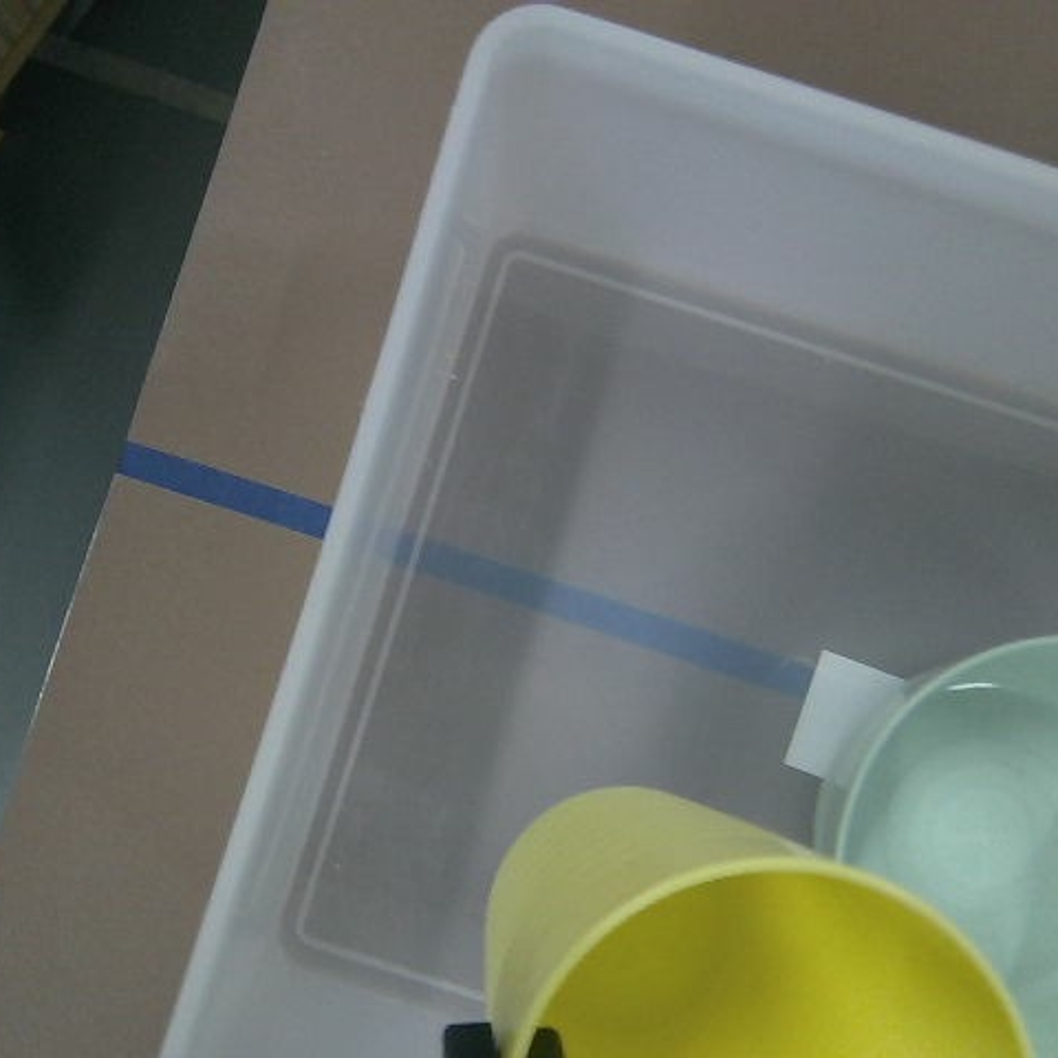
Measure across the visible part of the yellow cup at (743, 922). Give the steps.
Actual size ≈ 8.6 cm
Edge pixels: (488, 922), (946, 922)
Size in the image = 946 - 488 = 458 px
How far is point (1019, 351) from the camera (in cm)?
28.0
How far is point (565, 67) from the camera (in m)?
0.211
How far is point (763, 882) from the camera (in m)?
0.216
